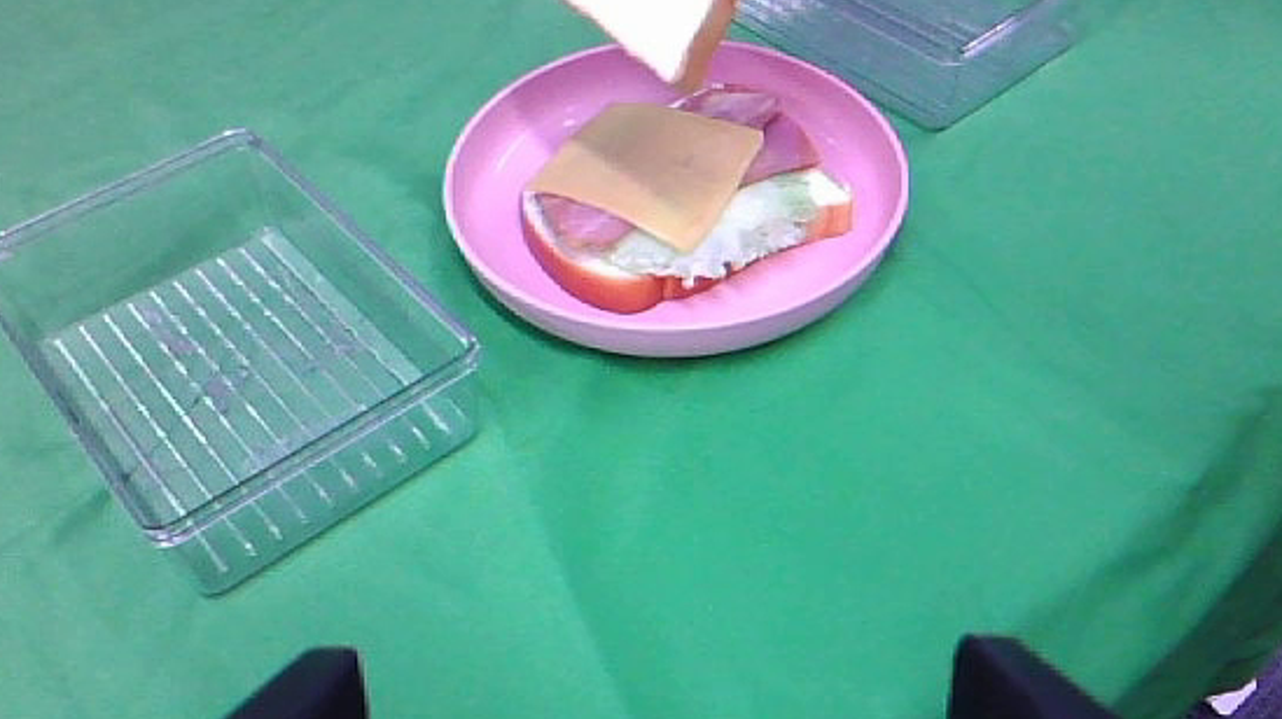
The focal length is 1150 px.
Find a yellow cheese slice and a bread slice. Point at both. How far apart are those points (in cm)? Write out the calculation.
Yellow cheese slice: pixel (664, 166), depth ≈ 52.2 cm
Bread slice: pixel (792, 208), depth ≈ 51.3 cm
Difference across the image ≈ 6.1 cm
Depth difference = 52.2 - 51.3 = 0.9 cm
Distance = √(difference across the image² + depth difference²) = √(6.1² + 0.9²) = 6.2 cm
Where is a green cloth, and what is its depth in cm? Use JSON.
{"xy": [659, 622], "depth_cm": 40.7}
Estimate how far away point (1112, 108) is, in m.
0.594
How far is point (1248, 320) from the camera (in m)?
0.496
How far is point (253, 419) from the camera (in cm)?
47.4
